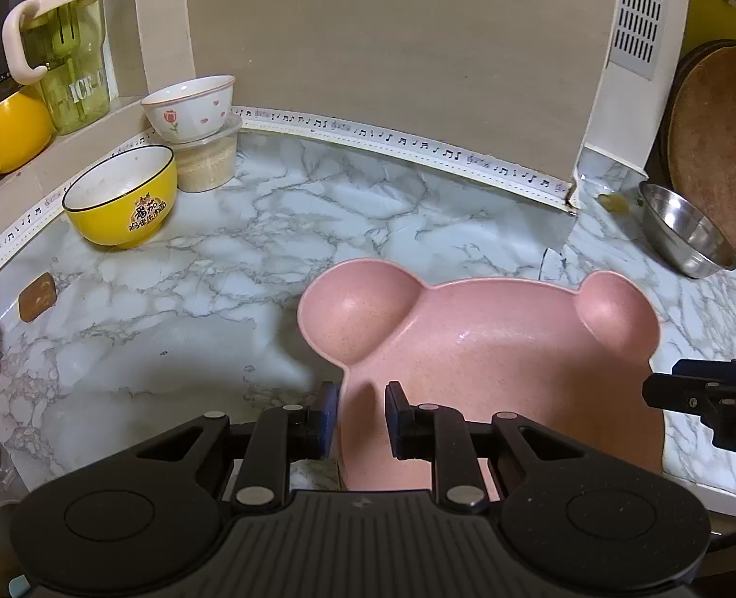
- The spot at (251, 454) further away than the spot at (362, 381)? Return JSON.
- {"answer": false}
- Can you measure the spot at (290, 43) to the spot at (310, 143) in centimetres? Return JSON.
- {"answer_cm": 12.3}
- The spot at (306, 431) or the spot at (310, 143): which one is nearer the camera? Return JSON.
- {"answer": "spot at (306, 431)"}
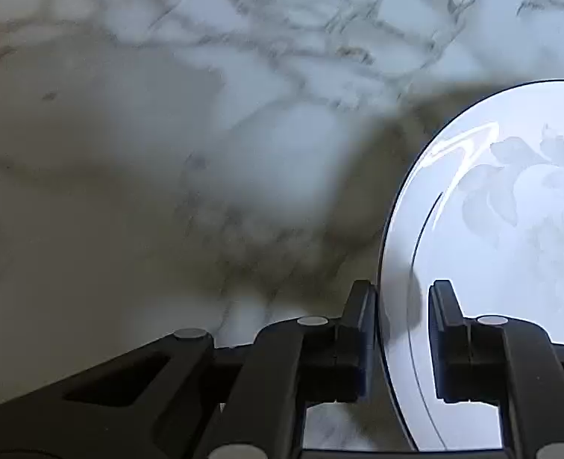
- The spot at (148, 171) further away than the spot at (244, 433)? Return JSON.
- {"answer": true}
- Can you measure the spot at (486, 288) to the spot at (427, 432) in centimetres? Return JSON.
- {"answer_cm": 5.9}
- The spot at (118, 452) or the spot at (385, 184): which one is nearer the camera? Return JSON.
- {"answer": "spot at (118, 452)"}
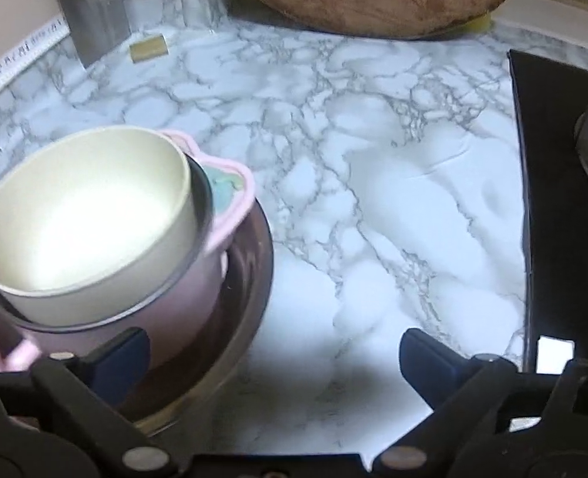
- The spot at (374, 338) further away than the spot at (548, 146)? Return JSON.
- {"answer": false}
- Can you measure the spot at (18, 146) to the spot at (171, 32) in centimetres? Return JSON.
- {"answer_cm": 24.7}
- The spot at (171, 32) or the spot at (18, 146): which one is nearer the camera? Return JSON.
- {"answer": "spot at (18, 146)"}
